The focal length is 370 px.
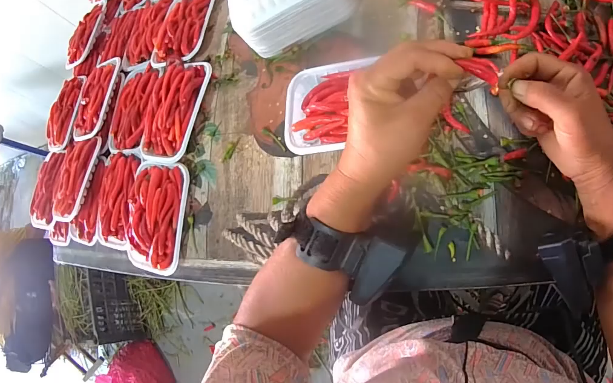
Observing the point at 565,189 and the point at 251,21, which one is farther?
the point at 251,21

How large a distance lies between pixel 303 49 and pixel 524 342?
0.417 m

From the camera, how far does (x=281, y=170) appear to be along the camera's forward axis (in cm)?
39.6

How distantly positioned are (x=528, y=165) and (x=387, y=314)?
27.0 cm

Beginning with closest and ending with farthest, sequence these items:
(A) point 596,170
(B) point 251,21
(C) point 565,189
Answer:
(A) point 596,170 < (C) point 565,189 < (B) point 251,21

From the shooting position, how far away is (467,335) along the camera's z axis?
1.121 ft

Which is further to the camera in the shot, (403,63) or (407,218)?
(407,218)

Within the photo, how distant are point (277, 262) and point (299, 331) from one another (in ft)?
0.213

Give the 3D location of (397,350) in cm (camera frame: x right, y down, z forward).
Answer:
(9.0, 17.1, 36.4)

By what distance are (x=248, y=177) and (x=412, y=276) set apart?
0.675 ft

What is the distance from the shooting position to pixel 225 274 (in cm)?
40.6

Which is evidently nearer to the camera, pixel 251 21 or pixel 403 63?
pixel 403 63

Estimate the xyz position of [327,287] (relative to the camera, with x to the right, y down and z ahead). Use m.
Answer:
(0.016, 0.081, 0.309)

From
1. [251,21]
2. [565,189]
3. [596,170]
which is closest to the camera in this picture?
[596,170]

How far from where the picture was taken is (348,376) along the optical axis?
0.408 meters

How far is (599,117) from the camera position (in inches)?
7.73

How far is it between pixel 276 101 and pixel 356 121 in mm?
176

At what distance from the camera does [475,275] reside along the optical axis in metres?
0.299

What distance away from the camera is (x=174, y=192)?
428mm

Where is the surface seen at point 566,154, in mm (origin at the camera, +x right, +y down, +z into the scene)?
(190, -28, 225)

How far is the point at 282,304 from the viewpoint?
0.307 meters

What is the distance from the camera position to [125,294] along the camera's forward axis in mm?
1309

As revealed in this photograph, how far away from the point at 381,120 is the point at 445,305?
13.73 inches
